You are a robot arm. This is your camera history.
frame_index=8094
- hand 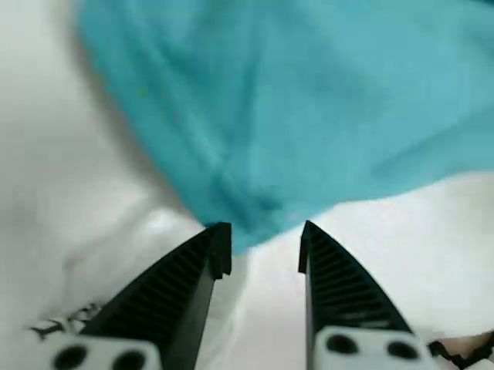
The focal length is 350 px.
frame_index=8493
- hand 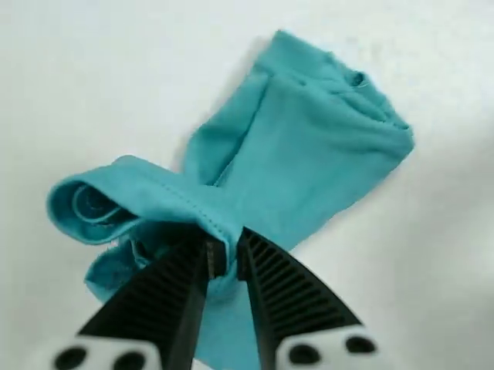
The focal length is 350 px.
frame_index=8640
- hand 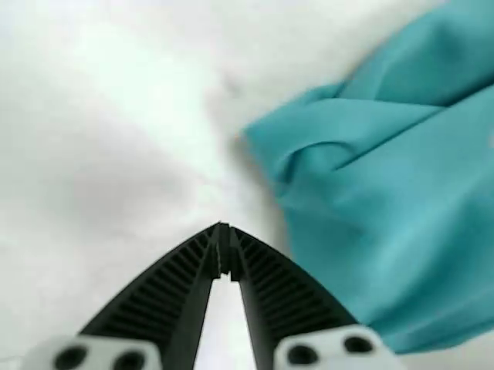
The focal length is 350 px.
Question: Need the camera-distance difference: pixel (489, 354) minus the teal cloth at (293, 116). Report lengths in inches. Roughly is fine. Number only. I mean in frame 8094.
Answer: 3

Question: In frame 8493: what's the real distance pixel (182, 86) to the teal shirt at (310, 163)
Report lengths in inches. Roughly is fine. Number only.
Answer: 4

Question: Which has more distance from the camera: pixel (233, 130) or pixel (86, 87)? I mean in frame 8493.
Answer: pixel (86, 87)

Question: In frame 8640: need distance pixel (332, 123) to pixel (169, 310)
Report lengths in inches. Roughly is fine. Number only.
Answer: 3

